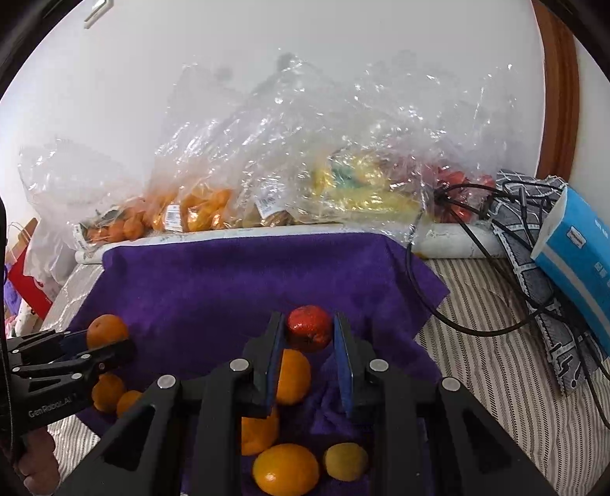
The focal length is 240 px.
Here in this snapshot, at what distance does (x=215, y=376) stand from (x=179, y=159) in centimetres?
33.2

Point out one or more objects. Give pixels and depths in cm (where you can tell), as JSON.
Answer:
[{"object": "black cable", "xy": [448, 324]}, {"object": "small red fruit", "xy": [309, 328], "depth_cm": 10.7}, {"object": "blue tissue pack", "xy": [577, 262]}, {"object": "striped cover", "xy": [499, 363], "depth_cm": 11.8}, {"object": "patterned cloth", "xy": [538, 266]}]

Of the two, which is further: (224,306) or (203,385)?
(224,306)

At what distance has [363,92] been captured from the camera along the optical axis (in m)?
0.263

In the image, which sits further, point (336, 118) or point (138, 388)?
point (336, 118)

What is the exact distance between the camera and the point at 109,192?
32.0 centimetres

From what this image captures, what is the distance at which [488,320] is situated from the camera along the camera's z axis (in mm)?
147

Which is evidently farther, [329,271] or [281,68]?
[281,68]

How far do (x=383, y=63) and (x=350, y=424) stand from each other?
1.267ft

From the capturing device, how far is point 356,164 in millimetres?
220

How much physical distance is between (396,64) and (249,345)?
36.0 cm

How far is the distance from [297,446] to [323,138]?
0.269m

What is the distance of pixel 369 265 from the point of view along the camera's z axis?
17.8cm

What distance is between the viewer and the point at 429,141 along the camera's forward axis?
7.08 inches

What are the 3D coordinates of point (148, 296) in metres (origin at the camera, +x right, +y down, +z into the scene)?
(-0.177, 0.052, 0.227)

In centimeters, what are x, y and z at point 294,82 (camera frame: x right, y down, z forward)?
(-1.4, -21.2, 25.5)

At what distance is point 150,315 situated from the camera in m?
0.206

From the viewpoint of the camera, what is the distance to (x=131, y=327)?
0.644 ft
